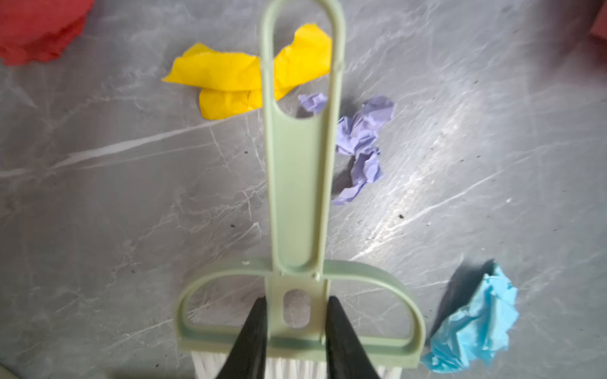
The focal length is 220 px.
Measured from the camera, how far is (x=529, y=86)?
142mm

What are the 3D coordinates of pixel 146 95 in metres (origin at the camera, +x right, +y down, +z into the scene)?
(-0.094, -0.053, 0.127)

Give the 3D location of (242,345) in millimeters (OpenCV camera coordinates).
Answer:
(-18, 44, 66)

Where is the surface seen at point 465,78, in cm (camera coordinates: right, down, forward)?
(10.0, -6.4, 13.8)

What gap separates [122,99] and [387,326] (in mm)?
236

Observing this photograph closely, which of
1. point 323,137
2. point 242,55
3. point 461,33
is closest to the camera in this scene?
point 323,137

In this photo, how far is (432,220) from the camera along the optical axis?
15.7cm

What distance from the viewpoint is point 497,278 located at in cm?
15.9

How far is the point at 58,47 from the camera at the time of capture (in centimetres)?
11.3

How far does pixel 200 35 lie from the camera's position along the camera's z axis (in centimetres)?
12.3

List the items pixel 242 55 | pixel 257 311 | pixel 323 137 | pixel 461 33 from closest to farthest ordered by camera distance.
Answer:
pixel 323 137 < pixel 257 311 < pixel 242 55 < pixel 461 33

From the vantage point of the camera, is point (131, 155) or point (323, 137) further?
point (131, 155)

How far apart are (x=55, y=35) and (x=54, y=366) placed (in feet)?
0.712

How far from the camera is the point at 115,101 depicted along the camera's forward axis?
4.98 inches

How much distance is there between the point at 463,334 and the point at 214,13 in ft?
0.844

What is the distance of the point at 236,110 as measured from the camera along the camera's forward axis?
0.424 ft

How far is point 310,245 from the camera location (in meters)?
0.075

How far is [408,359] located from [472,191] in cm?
11.4

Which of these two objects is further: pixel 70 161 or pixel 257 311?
pixel 70 161

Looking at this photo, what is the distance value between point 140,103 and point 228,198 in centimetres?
7.4

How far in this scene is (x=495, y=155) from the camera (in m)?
0.150

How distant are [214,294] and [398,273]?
135 millimetres

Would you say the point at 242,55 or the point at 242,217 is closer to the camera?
the point at 242,55
